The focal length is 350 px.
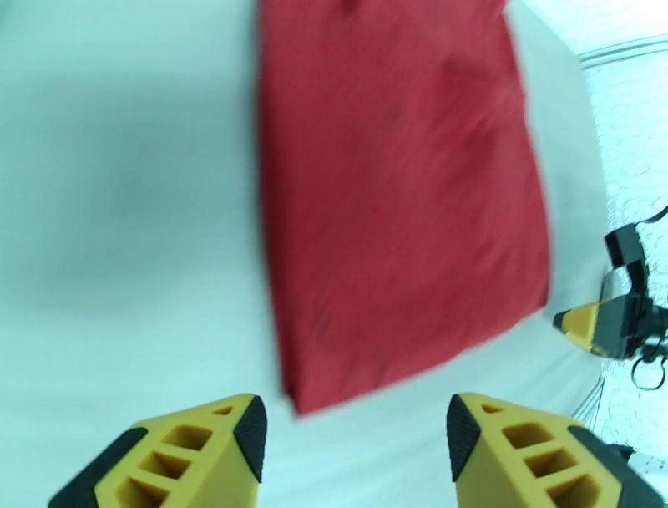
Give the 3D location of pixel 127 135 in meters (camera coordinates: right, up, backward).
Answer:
(-0.103, 0.053, -0.134)

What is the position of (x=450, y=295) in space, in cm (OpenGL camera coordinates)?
(7.4, -3.2, -23.7)

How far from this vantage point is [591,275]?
0.49m

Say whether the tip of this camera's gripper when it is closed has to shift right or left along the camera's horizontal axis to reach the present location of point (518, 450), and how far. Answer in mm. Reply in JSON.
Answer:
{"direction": "right", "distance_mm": 34}

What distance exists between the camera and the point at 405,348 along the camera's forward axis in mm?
208

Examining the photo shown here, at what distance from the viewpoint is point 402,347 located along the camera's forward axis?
208mm

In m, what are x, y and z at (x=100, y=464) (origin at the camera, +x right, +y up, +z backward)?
(-0.048, -0.042, -0.044)

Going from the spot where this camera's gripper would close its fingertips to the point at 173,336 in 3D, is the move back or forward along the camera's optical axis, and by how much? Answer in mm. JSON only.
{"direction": "forward", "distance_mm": 56}

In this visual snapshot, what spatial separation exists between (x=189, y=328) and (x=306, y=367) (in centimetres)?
6.3

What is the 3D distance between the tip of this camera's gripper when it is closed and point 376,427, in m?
0.14

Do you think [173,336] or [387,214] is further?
[387,214]

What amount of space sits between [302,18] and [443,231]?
172 mm

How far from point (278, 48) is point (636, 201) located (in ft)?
2.49

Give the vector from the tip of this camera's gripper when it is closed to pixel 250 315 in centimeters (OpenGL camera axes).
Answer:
(-4.9, 1.5, -7.9)

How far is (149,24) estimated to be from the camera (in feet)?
0.44

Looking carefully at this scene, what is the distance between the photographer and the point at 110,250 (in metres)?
0.13

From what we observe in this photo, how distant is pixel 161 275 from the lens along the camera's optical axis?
0.475 feet

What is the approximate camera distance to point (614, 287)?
50.2cm

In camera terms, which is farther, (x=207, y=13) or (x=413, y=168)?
(x=413, y=168)

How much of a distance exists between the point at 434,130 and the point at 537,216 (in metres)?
0.16

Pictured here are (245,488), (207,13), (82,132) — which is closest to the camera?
(245,488)

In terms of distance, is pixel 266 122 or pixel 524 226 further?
pixel 524 226

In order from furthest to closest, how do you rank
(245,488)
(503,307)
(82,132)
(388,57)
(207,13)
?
(503,307)
(388,57)
(207,13)
(82,132)
(245,488)

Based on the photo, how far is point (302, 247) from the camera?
0.586 ft

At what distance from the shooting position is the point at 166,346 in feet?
0.47

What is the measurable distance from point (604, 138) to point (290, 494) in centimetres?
83.2

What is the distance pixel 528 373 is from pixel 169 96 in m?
0.42
